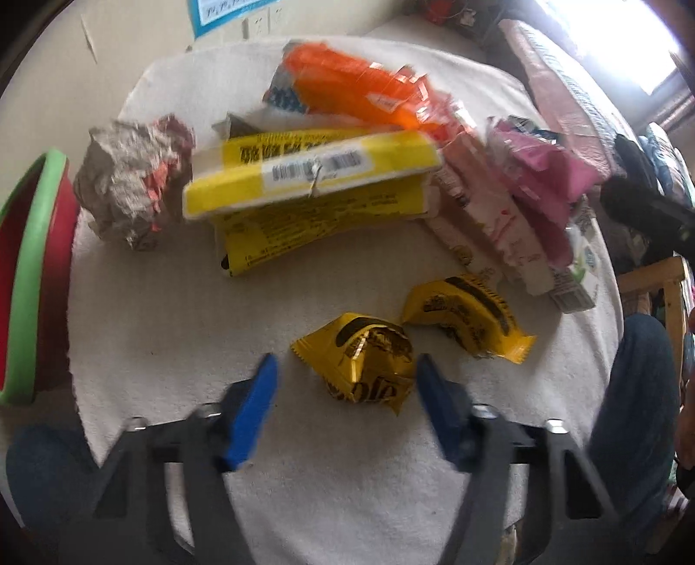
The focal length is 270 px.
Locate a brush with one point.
This photo doesn't show any brush.
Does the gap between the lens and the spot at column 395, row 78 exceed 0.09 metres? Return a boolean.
true
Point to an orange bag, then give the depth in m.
column 352, row 94, 0.123 metres
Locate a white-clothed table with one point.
column 165, row 313
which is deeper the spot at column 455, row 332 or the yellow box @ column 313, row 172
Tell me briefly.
The spot at column 455, row 332 is the more distant one.
